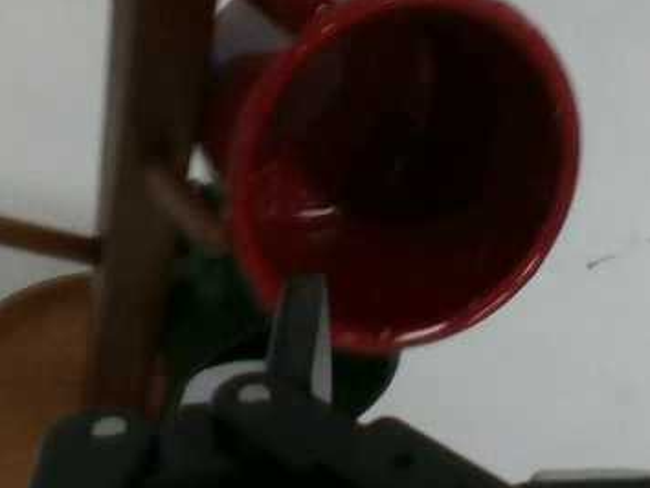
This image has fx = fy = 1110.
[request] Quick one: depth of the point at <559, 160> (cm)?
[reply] 29.6
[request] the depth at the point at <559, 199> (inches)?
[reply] 11.7
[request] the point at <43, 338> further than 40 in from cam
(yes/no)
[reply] No
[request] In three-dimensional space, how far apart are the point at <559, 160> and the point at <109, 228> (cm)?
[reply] 14.1
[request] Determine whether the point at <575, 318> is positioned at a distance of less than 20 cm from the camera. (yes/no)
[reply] No
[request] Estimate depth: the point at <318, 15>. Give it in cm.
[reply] 26.7
